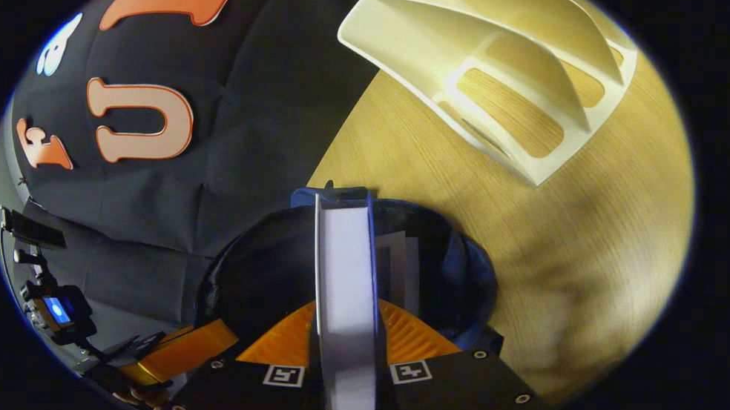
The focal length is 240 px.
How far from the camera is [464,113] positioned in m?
0.267

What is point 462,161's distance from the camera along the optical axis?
0.271 m

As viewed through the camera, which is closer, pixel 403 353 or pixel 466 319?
pixel 403 353

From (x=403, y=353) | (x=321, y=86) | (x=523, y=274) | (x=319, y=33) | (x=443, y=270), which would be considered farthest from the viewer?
(x=321, y=86)

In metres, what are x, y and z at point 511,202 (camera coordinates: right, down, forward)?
(0.147, -0.002, 0.207)

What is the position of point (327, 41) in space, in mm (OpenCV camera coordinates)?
(-63, -371, 370)

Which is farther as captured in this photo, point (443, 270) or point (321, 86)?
point (321, 86)

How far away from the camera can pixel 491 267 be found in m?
0.198

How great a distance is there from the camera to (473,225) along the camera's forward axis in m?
0.243

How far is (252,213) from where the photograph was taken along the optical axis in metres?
0.720

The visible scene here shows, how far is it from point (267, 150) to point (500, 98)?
55.0 cm

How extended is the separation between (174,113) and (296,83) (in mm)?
296

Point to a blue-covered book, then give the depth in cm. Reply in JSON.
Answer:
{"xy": [346, 285], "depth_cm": 12.7}

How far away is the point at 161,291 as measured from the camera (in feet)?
1.873

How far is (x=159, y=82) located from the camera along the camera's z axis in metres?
0.286

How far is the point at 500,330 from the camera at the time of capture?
174 millimetres

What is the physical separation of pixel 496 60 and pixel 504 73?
0.029 metres

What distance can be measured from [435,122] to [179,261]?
884 millimetres
